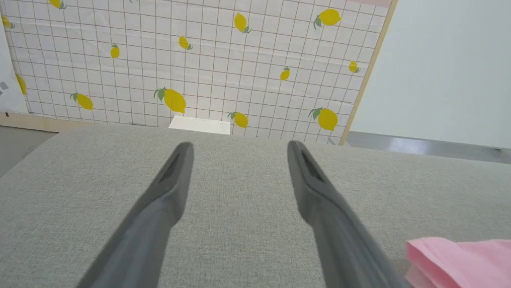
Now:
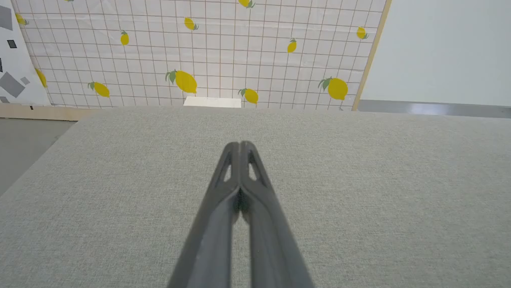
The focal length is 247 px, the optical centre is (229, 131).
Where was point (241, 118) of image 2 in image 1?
[232, 147]
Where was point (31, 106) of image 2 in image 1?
[6, 113]
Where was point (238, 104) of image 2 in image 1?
[227, 128]
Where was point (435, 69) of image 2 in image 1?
[421, 106]
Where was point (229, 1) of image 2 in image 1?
[225, 24]
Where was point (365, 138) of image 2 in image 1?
[363, 179]
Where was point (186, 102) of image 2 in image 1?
[172, 123]
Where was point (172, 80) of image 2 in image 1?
[160, 98]
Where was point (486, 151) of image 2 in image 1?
[484, 199]
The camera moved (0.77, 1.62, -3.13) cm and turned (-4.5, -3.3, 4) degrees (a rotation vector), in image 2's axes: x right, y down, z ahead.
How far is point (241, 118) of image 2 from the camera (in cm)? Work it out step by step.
Same point in image 1: (232, 147)
Lens distortion: small
Corrected for the turn = (232, 147) rotated by (4.5, 3.3, -4) degrees = (247, 127)
Disparity in y = 127 - 118 = 9 px, too small to triangulate
Depth by eye ~ 42.5 cm
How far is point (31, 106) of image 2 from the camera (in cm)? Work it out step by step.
Same point in image 1: (6, 113)
Lens distortion: too large to triangulate
Depth by eye ~ 103.5 cm
